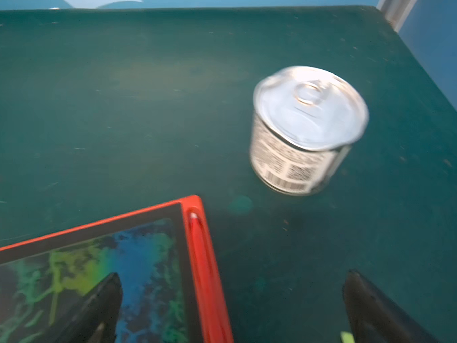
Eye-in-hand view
How far does the arm still need to advance before the fingertips are even with the tin can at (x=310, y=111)?

100 millimeters

To aim at the tin can, must I shift up or down in what my camera sees?

up

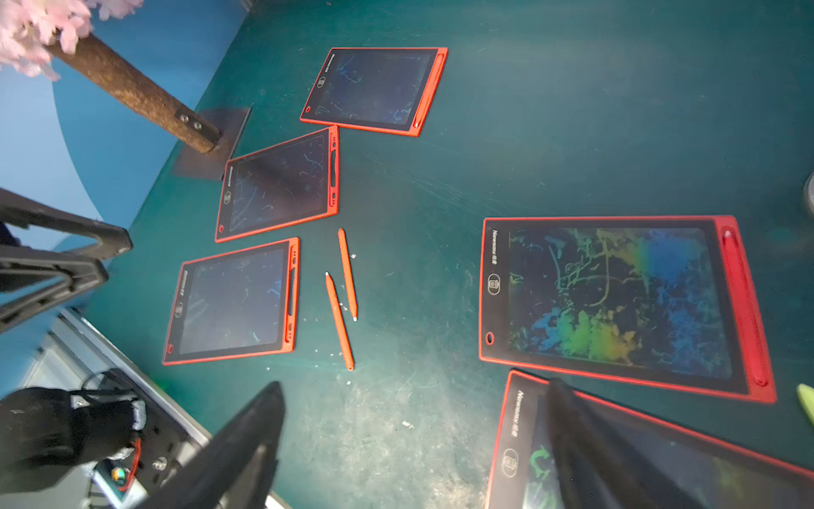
How far does the arm still need to advance before the fingertips are even with the stylus at (x=329, y=281)?

247 millimeters

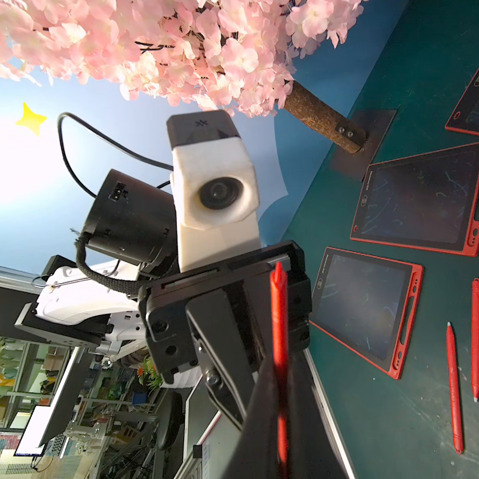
How far does the arm still need to advance before the fingertips are even with the red stylus at (x=451, y=335)?

168 millimeters

